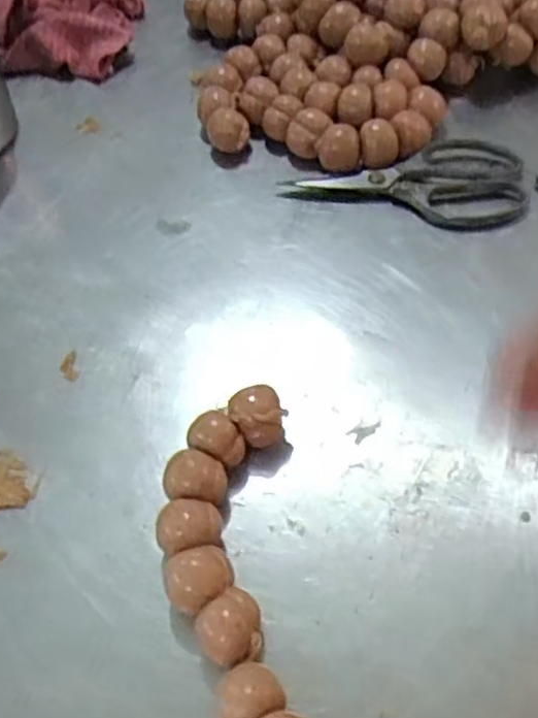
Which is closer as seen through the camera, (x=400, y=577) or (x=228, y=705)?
(x=228, y=705)

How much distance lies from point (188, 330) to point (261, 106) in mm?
226

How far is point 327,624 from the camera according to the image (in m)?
0.417

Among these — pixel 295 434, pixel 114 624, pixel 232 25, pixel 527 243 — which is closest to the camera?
pixel 114 624

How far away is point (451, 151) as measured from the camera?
0.624m

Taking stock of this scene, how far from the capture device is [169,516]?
1.398 feet

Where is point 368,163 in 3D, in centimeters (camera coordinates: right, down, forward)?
(8.5, -16.7, 61.6)

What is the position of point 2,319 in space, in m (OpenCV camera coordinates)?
(-0.202, -0.030, 0.555)

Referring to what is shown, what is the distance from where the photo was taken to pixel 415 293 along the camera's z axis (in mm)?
548

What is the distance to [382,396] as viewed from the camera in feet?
1.635

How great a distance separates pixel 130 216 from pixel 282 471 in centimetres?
27.0

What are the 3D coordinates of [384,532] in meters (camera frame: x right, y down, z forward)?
(0.072, 0.108, 0.444)

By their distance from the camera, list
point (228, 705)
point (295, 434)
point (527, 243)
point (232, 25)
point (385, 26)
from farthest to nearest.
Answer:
point (232, 25) → point (385, 26) → point (527, 243) → point (295, 434) → point (228, 705)

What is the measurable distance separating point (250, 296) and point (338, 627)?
25.3 centimetres

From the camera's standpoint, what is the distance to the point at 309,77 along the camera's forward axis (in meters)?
0.635

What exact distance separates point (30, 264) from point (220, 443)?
0.249 meters

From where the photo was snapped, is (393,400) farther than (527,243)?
No

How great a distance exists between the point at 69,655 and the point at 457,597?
229 millimetres

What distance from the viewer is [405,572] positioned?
0.431m

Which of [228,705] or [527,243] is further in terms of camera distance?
[527,243]

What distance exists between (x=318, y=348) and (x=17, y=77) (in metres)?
0.419

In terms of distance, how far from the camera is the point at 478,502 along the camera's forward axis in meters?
0.451

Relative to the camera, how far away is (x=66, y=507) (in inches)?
18.39
